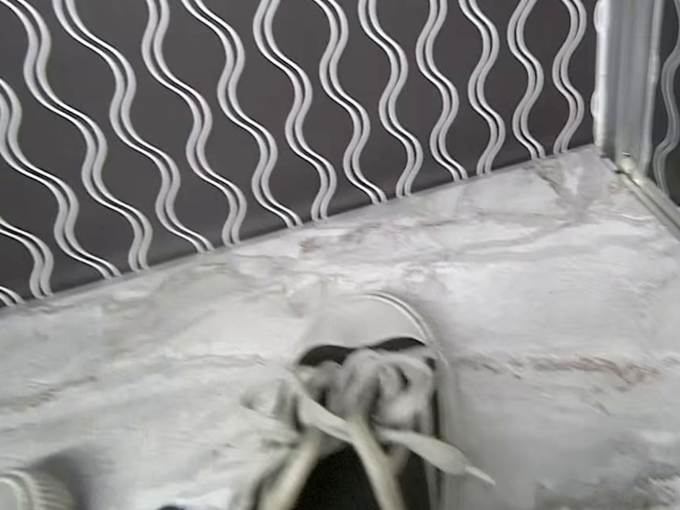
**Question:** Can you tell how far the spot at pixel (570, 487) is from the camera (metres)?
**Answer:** 0.26 m.

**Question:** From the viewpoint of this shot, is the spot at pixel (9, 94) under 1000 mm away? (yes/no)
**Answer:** Yes.

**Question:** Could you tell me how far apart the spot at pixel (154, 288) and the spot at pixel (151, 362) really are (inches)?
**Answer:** 3 in.

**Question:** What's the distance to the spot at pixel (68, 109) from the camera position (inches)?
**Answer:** 18 in.

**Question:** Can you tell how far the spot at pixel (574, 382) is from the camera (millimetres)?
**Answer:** 296 mm.

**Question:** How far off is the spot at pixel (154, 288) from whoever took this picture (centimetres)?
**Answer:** 48 cm.

